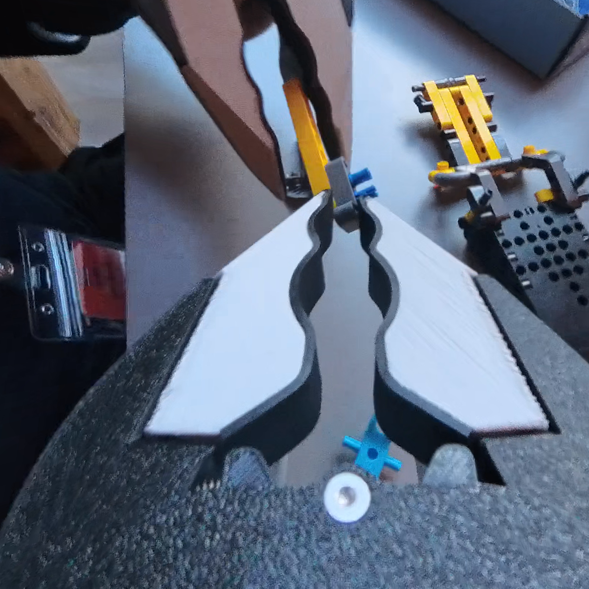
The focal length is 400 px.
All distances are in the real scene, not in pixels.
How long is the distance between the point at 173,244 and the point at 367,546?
21.0cm

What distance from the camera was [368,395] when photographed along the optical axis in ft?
0.673

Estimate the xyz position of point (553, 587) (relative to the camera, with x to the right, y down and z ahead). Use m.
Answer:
(0.029, 0.032, 0.045)

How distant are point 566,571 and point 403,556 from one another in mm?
18

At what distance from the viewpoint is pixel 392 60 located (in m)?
0.288

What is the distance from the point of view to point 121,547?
5.5cm

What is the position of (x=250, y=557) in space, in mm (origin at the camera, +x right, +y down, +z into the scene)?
(-4, 29, 52)

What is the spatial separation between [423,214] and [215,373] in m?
0.200

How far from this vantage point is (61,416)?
0.236m

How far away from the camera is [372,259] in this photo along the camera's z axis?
101mm

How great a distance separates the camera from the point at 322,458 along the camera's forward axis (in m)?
0.197

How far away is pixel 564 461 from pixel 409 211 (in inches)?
7.94

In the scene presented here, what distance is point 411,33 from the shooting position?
0.982 feet

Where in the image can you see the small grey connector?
(340, 182)

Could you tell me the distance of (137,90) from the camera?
0.279 m
